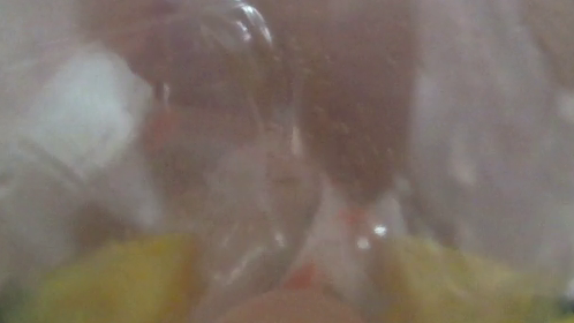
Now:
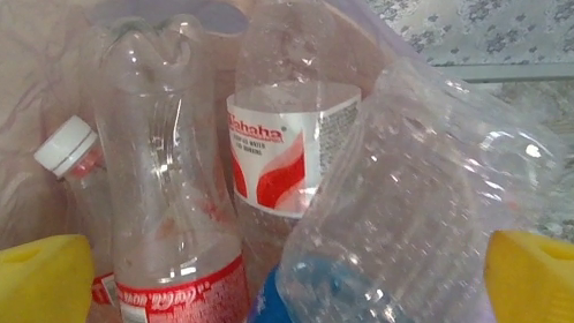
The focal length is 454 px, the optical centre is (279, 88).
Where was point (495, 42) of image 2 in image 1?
out of view
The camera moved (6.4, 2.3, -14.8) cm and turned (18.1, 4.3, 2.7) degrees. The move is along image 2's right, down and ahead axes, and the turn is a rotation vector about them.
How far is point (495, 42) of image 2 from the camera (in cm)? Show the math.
Match in image 1: out of view, so can't triangulate
Depth by eye ≈ 59.0 cm
